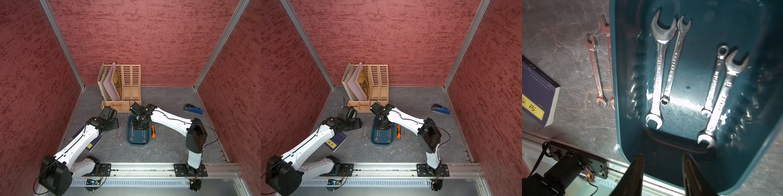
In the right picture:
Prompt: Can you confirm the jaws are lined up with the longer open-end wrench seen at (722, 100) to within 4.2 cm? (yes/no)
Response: No.

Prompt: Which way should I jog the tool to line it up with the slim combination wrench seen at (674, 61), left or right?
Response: Easy: right.

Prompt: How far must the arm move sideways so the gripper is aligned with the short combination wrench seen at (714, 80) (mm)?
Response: 73 mm to the right, approximately.

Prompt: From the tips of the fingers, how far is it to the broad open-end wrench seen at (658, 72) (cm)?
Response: 11.7 cm from the fingertips.

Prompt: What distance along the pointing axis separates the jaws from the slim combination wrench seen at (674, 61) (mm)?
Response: Roughly 105 mm ahead of the tips.

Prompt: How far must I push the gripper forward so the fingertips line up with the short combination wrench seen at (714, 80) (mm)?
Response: Still 88 mm.

